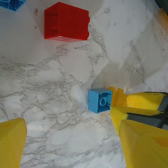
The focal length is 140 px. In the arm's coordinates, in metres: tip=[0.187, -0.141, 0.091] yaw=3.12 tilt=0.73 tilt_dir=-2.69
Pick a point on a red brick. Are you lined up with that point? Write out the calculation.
Red brick: pixel (66, 22)
Going straight down, the gripper lands at: (29, 97)
Error right in the image ≈ 0.029 m
Error up in the image ≈ 0.080 m
Image right, in the arm's axes = (cos(yaw), sin(yaw)) = (cos(3.12), sin(3.12)) = (-1.000, 0.022)
Image up, in the arm's axes = (-sin(yaw), cos(yaw)) = (-0.022, -1.000)
Move = error right × image right + error up × image up = 0.029 × (-1.000, 0.022) + 0.080 × (-0.022, -1.000) = (-0.031, -0.079) m
New position = tip + move = (0.187, -0.141) + (-0.031, -0.079) = (0.156, -0.220) m
Length of the move = √((-0.031)² + (-0.079)²) = 0.085 m
Lined up (within 0.02 m)? 0.085 ≥ 0.02, so no
